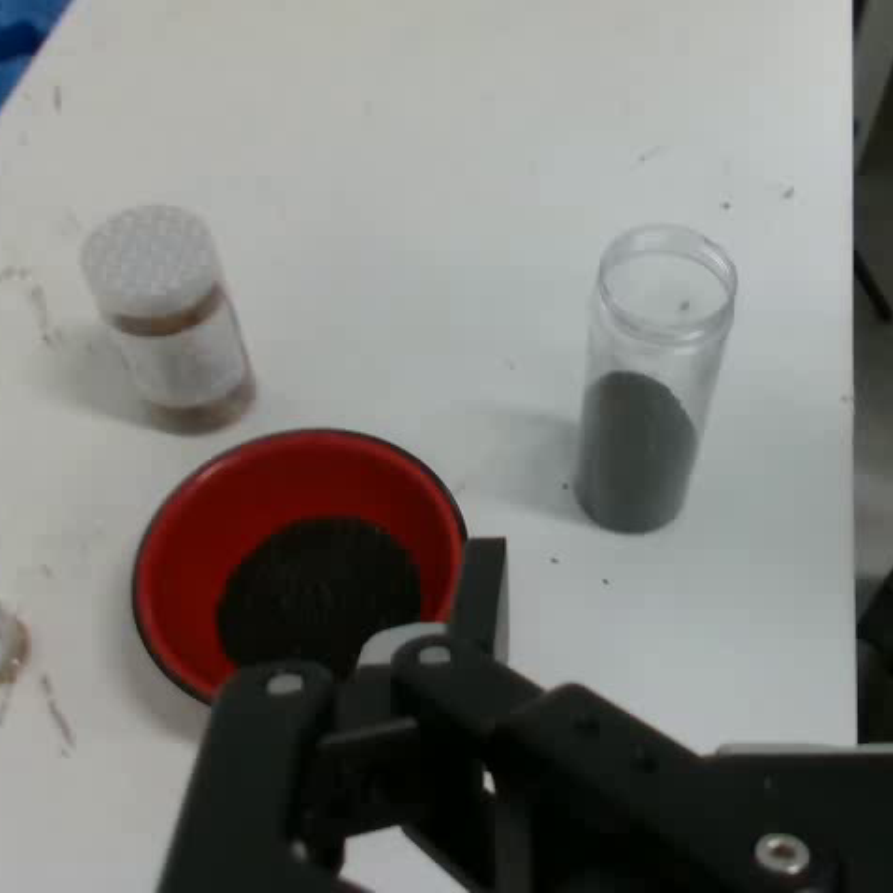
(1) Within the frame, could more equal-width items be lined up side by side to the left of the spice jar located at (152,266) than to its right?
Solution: no
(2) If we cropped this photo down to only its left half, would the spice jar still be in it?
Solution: yes
